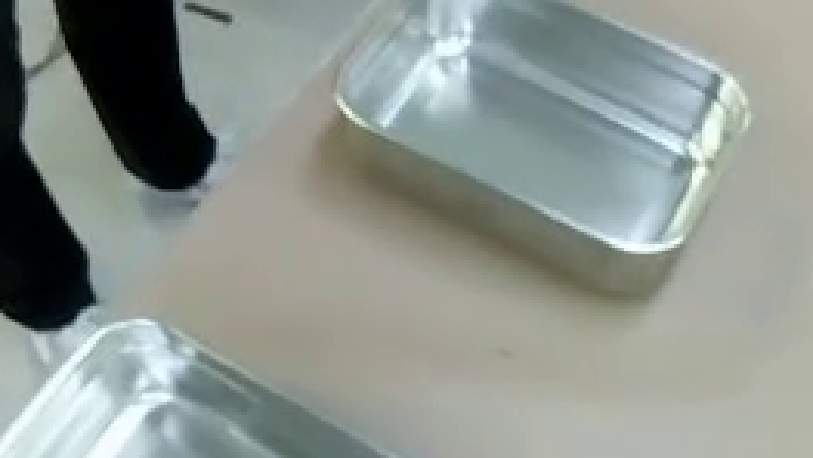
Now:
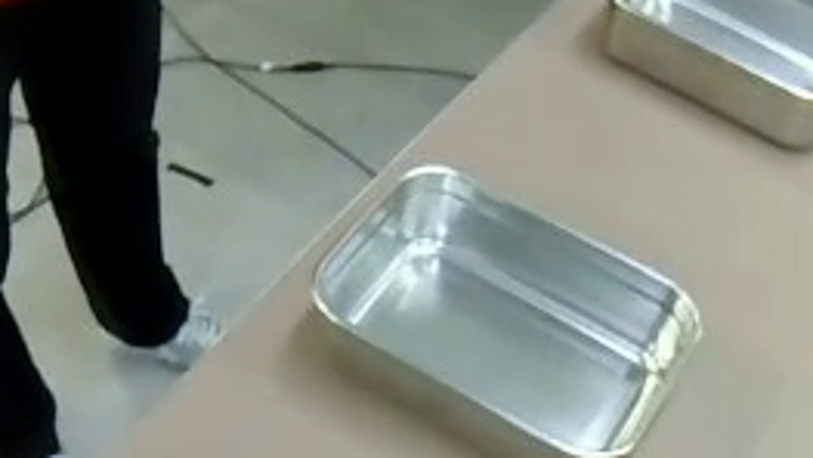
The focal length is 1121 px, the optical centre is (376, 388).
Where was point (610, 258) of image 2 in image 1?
[649, 45]
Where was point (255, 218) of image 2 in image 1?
[277, 51]
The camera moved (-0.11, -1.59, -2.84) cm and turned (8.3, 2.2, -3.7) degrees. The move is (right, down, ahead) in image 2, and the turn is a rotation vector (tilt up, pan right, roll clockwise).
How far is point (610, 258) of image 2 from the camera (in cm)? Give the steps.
Match in image 1: (649, 45)
Lens distortion: too large to triangulate
Estimated depth: about 58.7 cm
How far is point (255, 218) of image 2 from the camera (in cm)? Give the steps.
Match in image 1: (277, 51)
Lens distortion: too large to triangulate
Estimated depth: about 182.7 cm
